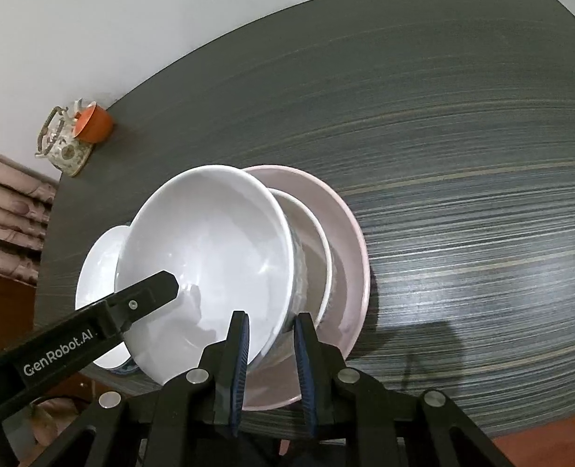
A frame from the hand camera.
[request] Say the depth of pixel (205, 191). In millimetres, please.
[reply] 147 mm
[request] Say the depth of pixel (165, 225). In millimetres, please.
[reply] 158 mm
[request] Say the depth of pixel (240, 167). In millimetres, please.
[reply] 268 mm
